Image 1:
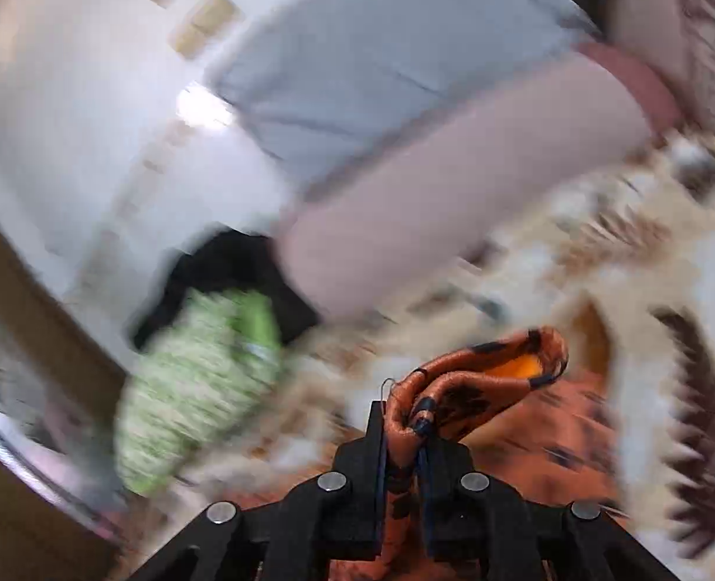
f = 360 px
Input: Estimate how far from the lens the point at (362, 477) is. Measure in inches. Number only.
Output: 3.3
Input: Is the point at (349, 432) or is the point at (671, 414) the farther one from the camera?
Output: point at (349, 432)
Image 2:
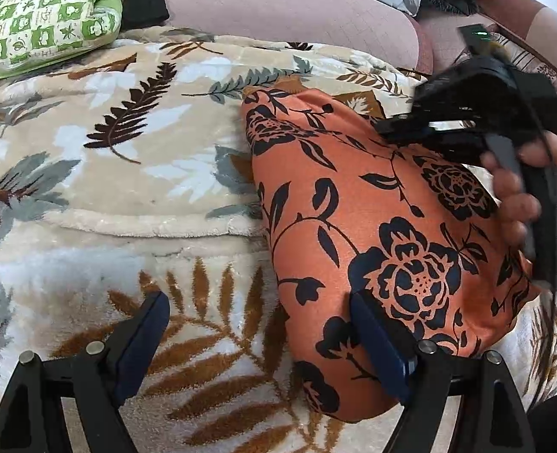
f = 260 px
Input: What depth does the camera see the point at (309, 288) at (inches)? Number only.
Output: 4.7
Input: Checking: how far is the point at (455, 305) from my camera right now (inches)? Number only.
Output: 4.9
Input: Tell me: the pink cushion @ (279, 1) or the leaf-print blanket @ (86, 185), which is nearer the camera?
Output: leaf-print blanket
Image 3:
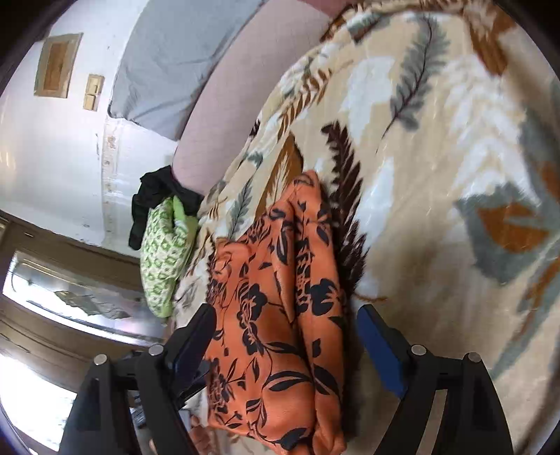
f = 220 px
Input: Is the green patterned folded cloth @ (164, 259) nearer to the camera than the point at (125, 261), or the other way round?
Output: green patterned folded cloth @ (164, 259)
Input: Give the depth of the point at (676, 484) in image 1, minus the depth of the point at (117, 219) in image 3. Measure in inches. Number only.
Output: -36.5
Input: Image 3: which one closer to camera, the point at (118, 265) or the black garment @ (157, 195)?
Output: black garment @ (157, 195)
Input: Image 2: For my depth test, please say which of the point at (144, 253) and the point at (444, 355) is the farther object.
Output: point at (144, 253)
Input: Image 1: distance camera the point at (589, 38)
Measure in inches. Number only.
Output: 16.2
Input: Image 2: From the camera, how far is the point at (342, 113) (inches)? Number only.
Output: 9.2
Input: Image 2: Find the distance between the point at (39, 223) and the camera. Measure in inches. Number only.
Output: 5.3
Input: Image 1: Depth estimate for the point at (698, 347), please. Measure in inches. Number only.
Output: 7.0
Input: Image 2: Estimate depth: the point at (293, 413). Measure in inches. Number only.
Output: 4.6
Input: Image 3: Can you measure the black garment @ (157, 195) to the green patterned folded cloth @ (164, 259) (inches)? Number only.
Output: 9.4
